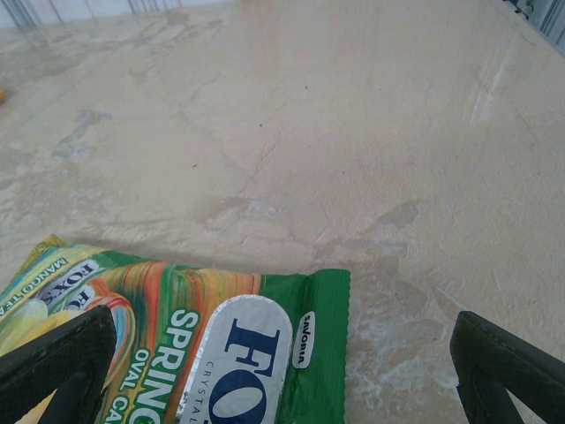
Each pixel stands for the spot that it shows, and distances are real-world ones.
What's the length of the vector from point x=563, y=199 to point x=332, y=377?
164mm

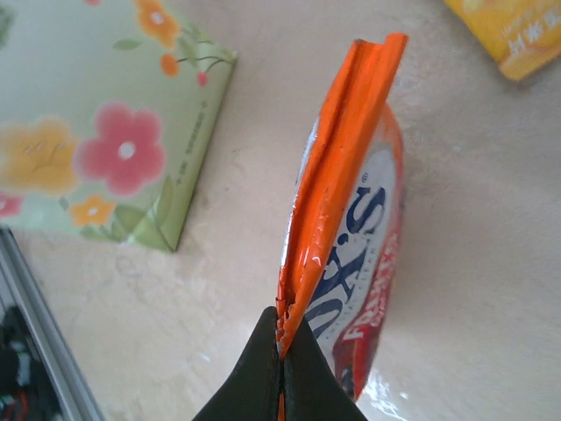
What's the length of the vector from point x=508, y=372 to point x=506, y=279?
48mm

